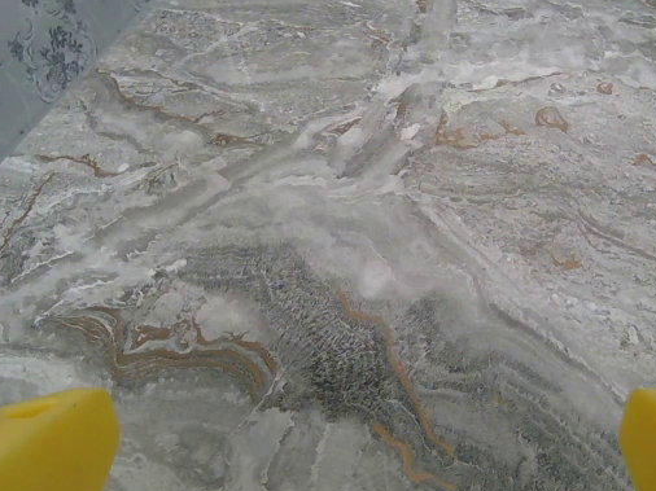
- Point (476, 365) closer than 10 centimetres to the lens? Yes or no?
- No
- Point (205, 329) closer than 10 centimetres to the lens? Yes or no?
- No
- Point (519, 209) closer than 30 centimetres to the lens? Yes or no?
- Yes
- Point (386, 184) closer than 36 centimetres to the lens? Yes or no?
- Yes
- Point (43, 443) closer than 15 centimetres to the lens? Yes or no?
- Yes
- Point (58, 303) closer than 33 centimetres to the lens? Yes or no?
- Yes
